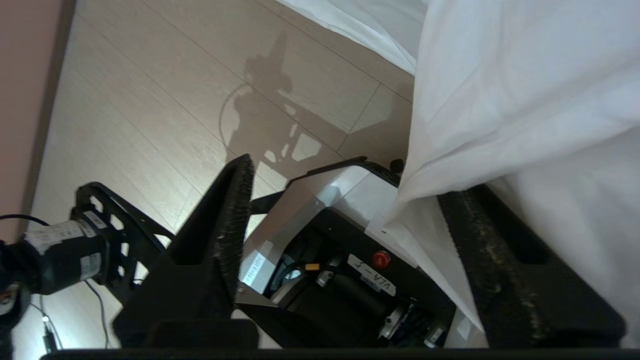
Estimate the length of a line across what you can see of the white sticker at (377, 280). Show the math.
Actual size ≈ 9.3 cm
Endpoints: (348, 258), (395, 293)
Size in the image = √((395 - 348)² + (293 - 258)²) = 59 px
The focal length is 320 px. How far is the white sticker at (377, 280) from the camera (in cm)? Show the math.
Distance = focal length · actual size / size in the image = 320 · 9.3 / 59 = 50.4 cm
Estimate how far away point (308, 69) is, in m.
0.81
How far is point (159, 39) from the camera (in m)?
1.08
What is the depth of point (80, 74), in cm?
135.2
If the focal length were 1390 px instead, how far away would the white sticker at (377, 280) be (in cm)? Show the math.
Distance = focal length · actual size / size in the image = 1390 · 9.3 / 59 = 219.1 cm
